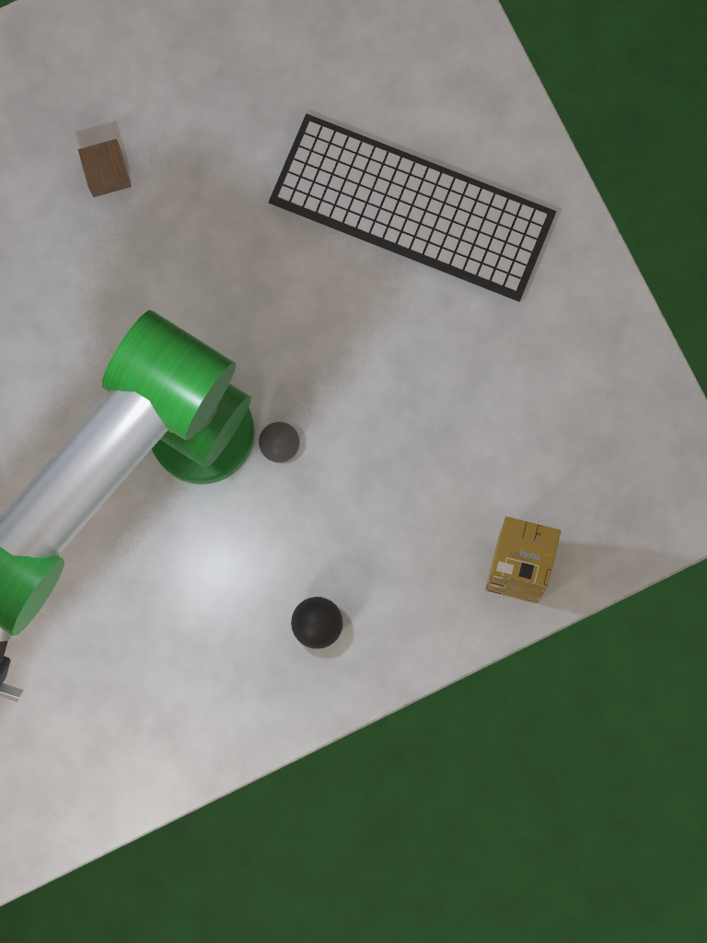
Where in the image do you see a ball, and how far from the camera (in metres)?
(317, 622), 2.971 metres

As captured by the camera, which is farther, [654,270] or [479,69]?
[654,270]

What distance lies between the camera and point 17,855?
3002mm

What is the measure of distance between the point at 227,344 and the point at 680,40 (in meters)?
1.327

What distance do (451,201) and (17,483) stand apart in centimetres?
68.1

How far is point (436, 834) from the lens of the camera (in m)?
3.853

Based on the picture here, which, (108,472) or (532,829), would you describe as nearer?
(108,472)

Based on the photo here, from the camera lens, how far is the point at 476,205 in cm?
309.8

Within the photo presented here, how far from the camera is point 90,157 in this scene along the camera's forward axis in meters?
3.081

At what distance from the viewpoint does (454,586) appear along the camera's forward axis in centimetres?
304.2

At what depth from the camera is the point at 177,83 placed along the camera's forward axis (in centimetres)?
314.8

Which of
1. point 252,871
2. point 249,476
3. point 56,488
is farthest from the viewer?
point 252,871

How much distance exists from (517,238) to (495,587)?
0.471 m

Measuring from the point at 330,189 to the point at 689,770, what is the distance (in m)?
1.286

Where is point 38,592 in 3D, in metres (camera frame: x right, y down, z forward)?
(-0.358, 0.137, 2.664)

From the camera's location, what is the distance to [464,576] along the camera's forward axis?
304.3cm

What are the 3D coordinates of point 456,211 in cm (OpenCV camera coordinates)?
(13.6, -34.3, 310.0)

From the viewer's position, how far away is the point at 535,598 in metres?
2.977

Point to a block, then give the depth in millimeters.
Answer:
[104, 168], 3079 millimeters
